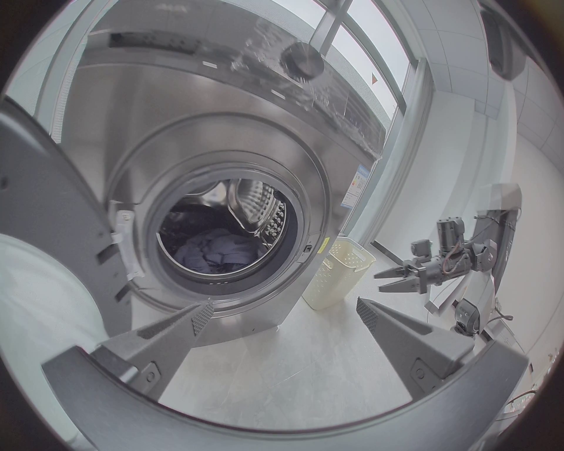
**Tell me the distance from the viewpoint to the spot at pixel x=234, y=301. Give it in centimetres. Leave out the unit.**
36.2

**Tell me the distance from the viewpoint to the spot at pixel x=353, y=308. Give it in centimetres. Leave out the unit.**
86.3

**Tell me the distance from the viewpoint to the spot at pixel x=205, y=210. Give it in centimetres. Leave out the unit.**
48.3

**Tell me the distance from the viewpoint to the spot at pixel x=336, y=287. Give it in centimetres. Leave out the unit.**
69.3

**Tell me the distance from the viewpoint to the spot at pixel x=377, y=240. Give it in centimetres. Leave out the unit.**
221.6

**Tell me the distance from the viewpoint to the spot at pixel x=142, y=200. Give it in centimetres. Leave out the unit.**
15.6

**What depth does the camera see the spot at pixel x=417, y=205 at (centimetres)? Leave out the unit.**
173.5

